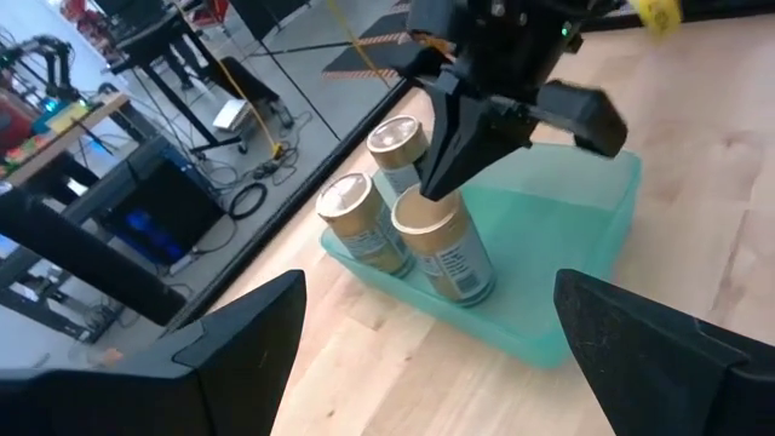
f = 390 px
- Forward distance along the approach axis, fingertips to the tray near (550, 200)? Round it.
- 0.29 metres
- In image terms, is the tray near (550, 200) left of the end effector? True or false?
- False
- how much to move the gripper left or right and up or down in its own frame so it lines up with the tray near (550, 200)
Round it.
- 0.15 metres right, then 0.06 metres down
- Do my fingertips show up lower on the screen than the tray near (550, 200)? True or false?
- True
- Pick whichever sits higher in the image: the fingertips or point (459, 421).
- The fingertips
